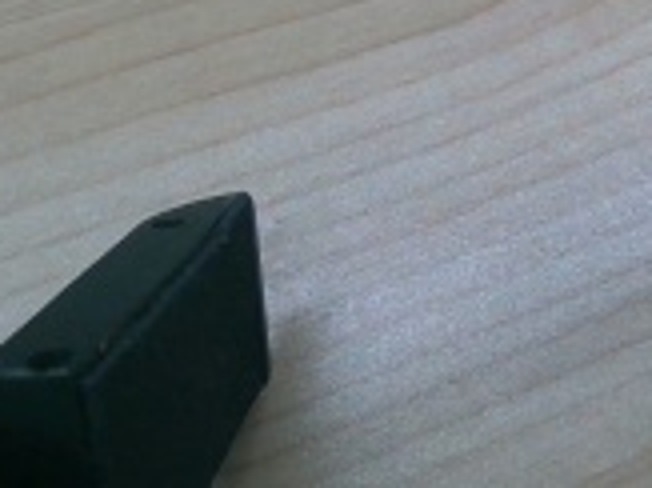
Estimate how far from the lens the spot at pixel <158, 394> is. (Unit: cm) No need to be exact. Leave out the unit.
7
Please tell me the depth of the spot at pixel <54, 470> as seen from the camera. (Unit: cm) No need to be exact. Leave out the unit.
7
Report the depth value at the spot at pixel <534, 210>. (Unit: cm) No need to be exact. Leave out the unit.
11
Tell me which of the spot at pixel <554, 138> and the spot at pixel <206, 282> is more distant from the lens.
spot at pixel <554, 138>
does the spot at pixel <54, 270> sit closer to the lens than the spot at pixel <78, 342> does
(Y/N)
N
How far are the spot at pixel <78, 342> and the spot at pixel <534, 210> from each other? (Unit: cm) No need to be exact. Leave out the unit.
6
